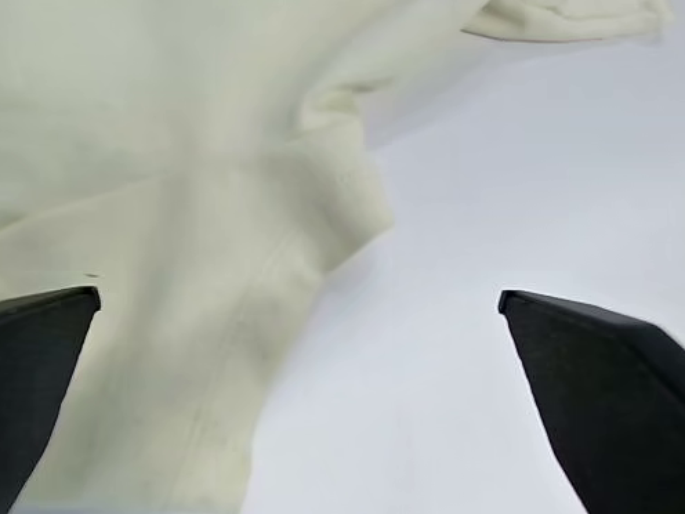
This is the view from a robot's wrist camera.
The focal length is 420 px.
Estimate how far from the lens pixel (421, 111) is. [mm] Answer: It's 179 mm away.
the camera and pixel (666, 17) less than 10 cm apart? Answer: No
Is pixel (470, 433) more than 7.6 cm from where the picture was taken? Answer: Yes
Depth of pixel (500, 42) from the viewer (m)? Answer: Maybe 0.206 m.
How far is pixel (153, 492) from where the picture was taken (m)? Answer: Pixel (153, 492) sits about 0.117 m away.
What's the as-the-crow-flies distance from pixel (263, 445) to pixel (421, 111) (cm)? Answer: Estimated: 14.3 cm.
